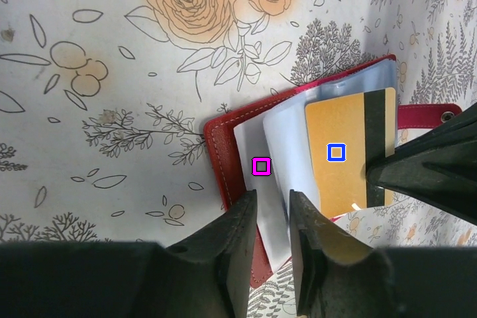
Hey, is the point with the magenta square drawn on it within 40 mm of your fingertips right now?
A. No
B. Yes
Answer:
B.
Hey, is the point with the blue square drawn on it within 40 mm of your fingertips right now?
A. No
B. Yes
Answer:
A.
